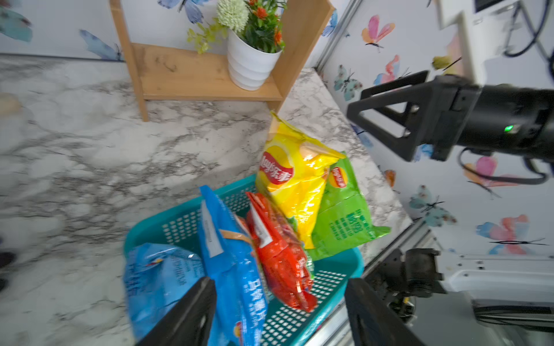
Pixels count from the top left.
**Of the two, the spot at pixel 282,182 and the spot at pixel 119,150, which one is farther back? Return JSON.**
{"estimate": "spot at pixel 119,150"}

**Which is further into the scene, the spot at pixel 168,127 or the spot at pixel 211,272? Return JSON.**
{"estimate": "spot at pixel 168,127"}

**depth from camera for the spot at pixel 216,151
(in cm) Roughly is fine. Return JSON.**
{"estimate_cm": 49}

